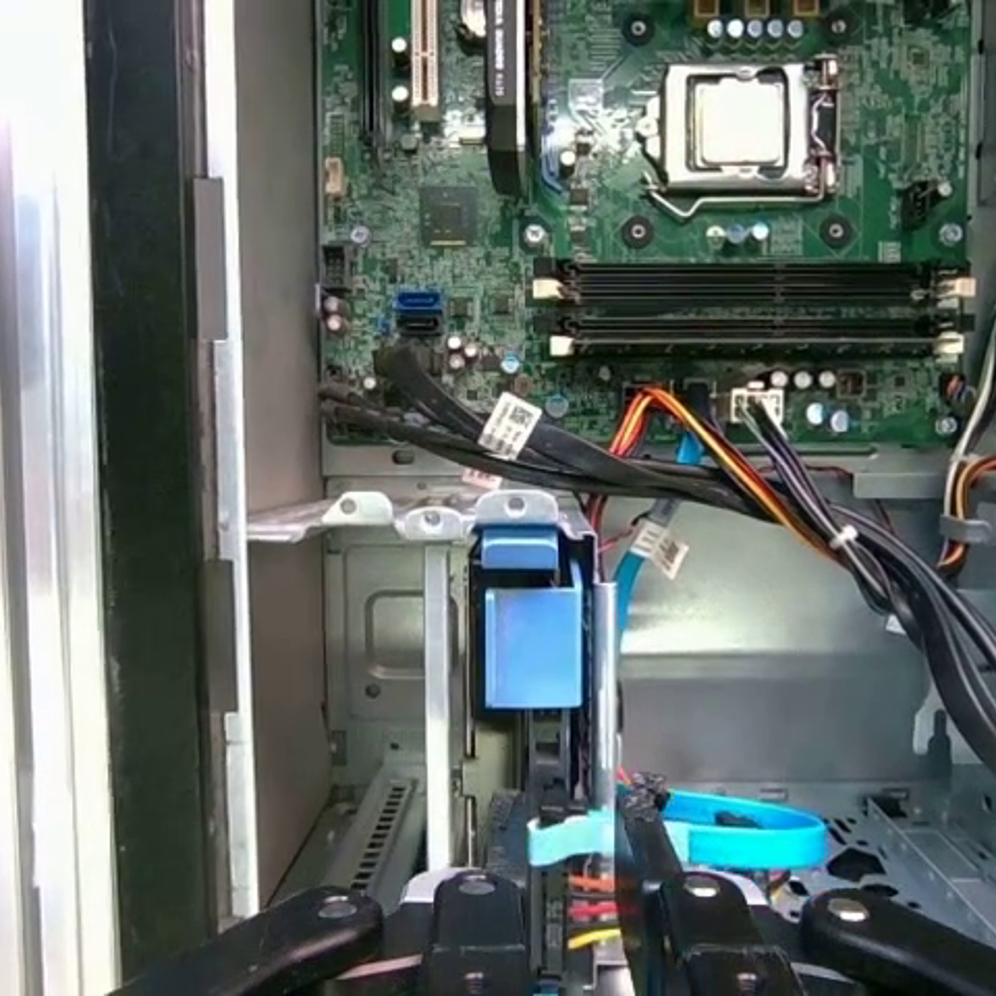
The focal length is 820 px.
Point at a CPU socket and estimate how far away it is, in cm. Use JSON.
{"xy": [729, 133], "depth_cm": 30.2}
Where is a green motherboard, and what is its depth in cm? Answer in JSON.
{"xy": [721, 198], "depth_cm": 30.6}
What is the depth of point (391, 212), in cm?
30.8
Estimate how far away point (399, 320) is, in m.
0.307
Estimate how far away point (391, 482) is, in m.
0.326
